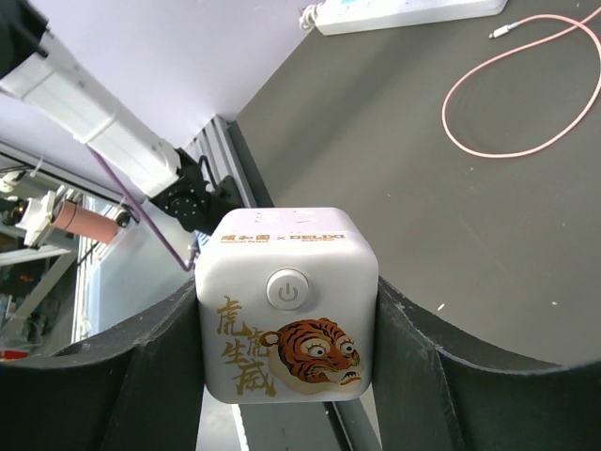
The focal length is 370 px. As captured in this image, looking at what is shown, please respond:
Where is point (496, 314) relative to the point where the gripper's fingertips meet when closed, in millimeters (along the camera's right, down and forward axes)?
(171, 53, 163)

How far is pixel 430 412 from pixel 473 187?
33.8 centimetres

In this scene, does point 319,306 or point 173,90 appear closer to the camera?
point 319,306

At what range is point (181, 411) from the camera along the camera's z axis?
0.301ft

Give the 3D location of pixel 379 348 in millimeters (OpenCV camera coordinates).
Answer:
(24, 36, 111)

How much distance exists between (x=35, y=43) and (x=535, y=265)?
1.579 ft

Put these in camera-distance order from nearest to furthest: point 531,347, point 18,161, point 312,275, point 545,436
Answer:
point 545,436 < point 312,275 < point 531,347 < point 18,161

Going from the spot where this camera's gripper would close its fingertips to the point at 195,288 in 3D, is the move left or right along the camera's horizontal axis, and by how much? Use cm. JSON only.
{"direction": "left", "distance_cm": 2.9}

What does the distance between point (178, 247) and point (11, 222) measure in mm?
960

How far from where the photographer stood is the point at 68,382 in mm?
47

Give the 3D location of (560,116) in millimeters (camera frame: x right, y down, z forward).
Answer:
(239, -103, 334)

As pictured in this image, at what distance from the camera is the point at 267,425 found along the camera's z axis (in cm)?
41.7

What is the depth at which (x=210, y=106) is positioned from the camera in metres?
0.78

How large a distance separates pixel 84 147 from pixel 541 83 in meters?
0.78

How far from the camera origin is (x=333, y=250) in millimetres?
108

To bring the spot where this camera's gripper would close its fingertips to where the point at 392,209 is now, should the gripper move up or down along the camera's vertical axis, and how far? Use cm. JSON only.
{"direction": "up", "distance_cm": 4.2}

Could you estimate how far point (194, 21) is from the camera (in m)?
0.65

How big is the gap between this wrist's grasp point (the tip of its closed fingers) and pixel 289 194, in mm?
401

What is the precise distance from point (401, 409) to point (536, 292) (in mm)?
268

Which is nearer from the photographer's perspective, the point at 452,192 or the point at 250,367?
the point at 250,367

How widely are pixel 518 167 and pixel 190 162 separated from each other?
0.40 meters

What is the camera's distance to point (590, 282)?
0.911 feet

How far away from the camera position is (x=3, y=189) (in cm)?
120.9

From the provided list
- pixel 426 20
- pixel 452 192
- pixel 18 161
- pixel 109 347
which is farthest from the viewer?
pixel 18 161

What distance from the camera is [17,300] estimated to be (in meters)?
2.94

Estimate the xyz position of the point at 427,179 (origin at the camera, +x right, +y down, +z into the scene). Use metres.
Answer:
(0.139, -0.053, 0.401)

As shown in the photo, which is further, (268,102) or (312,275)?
(268,102)
